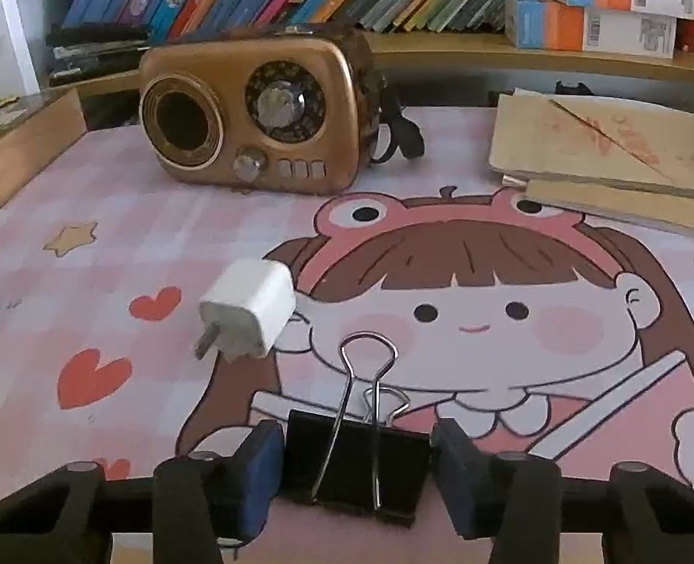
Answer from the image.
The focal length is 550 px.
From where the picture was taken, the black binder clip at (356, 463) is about 16 centimetres away.
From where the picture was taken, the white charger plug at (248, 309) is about 19 centimetres away.
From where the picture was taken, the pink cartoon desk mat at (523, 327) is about 21 centimetres away.
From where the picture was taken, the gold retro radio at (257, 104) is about 28 centimetres away.
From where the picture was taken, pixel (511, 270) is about 24 centimetres away.
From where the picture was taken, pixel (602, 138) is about 32 centimetres away.
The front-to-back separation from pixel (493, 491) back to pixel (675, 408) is 8 centimetres.
